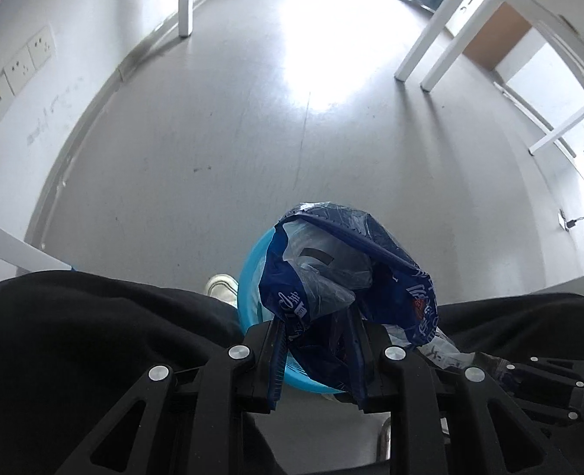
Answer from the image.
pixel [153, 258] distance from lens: 21.8 in
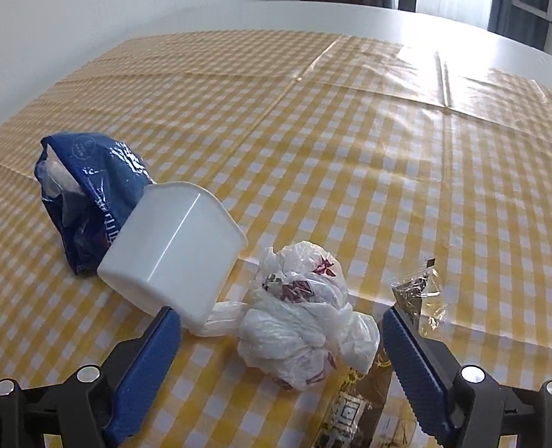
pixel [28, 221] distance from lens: 10.2 in
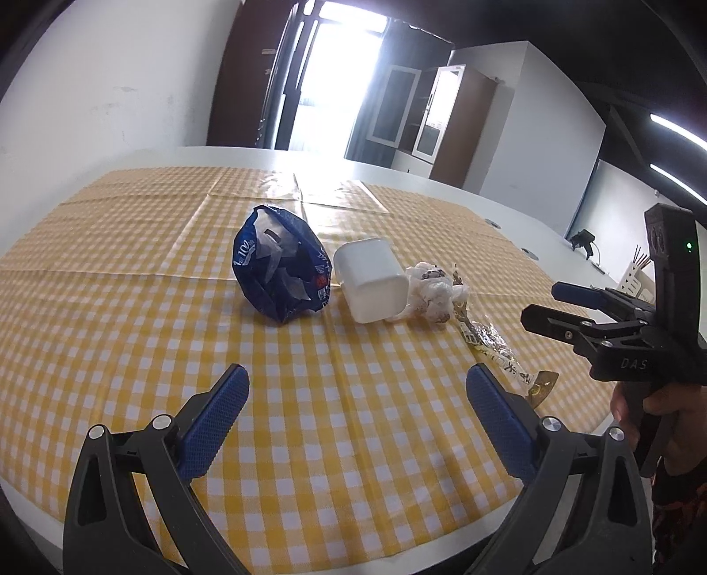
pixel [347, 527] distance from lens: 4.6 in
